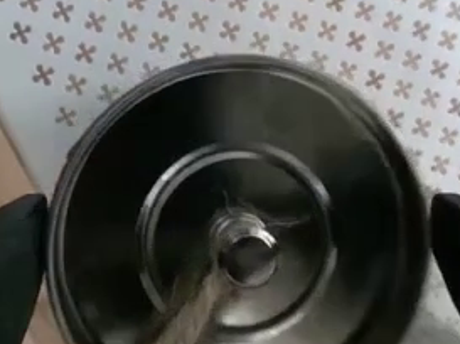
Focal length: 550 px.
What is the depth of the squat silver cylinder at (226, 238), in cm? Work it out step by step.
Real size ≈ 7.5 cm
Edge pixels: (49, 236), (427, 241)
Size in pixels = sqrt((427 - 49)^2 + (241 - 236)^2) = 378 px
Depth = focal length * real size / size in pixels = 550 * 7.5 / 378 = 10.9 cm
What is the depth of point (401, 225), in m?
0.110
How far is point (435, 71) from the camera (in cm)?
20.4
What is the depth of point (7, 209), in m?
0.097
